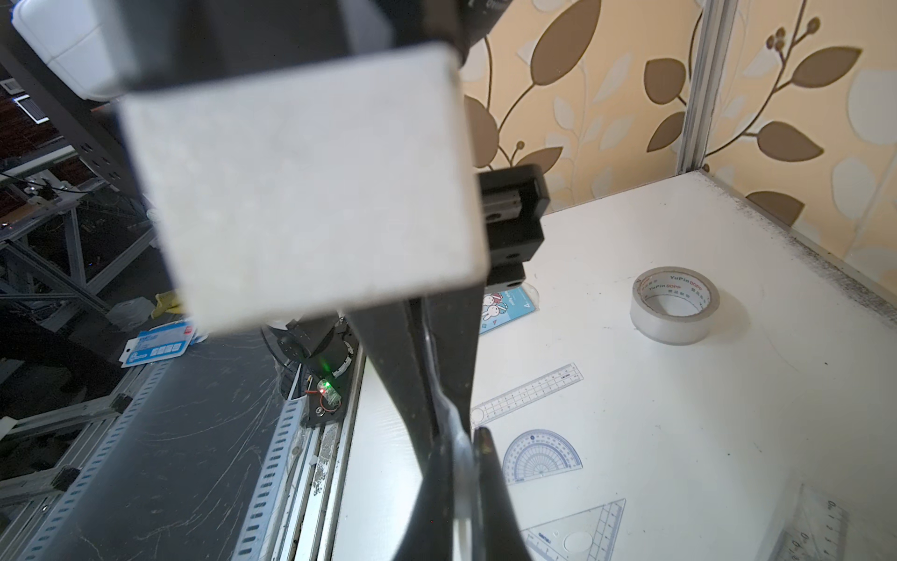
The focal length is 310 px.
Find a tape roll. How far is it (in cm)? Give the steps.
Location: (674, 295)
Edge pixels: (671, 344), (678, 267)
Span in pixels = sqrt((678 - 671)^2 + (344 - 267)^2) = 77 px
Physical span ≈ 10.1 cm
Distance = focal length * physical span / span in pixels = 310 * 10.1 / 77 = 40.7 cm
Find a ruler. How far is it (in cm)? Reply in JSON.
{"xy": [558, 378], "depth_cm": 42.3}
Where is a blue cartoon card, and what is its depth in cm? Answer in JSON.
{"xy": [512, 308], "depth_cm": 52.8}
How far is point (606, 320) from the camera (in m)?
0.466
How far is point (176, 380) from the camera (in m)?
0.641
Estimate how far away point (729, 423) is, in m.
0.335
